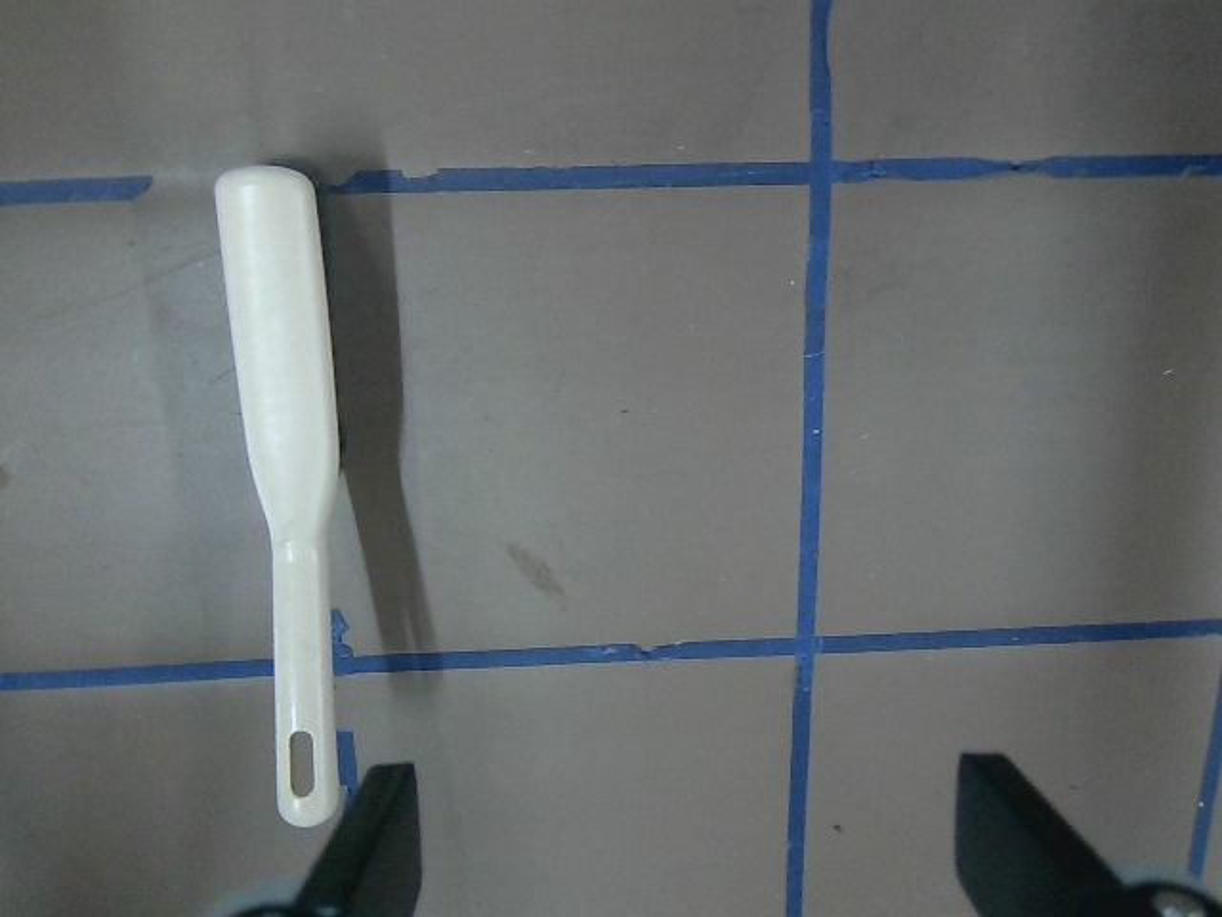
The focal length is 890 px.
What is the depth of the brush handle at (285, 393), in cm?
36.3
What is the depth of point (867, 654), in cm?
47.4
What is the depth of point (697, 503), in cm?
44.7
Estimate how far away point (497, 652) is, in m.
0.462
